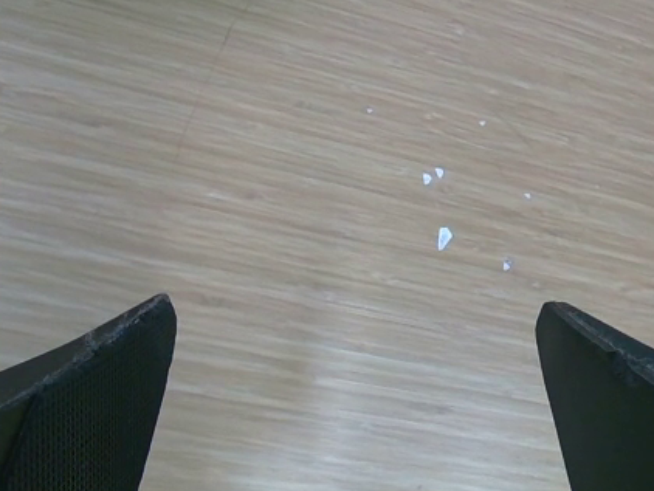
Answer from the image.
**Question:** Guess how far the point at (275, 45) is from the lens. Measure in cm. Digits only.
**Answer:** 40.3

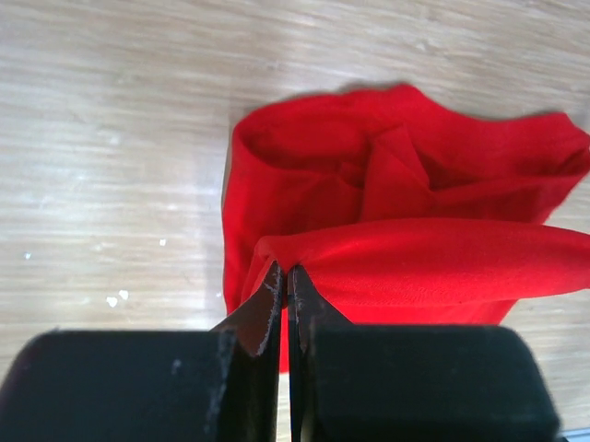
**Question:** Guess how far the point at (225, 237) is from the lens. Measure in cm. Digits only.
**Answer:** 23.4

